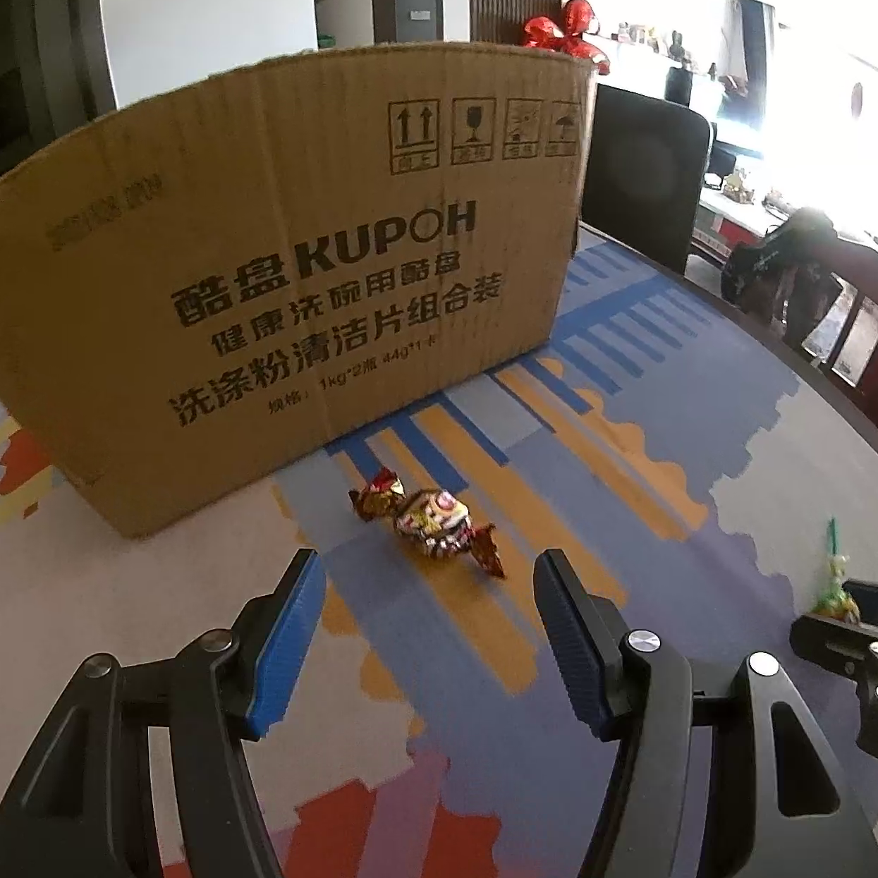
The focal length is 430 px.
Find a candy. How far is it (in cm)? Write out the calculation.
Position in the image: (432, 520)
Edges: (367, 484), (499, 557)
Apparent size = √((499 - 367)² + (557 - 484)²) = 151 px
Real size ≈ 5.4 cm
Depth = focal length · real size / apparent size = 430 · 5.4 / 151 = 15.4 cm
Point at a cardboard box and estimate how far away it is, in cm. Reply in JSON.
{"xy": [259, 259], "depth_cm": 10.8}
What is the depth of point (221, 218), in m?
0.09
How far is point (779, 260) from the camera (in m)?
0.36
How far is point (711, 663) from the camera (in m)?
0.07
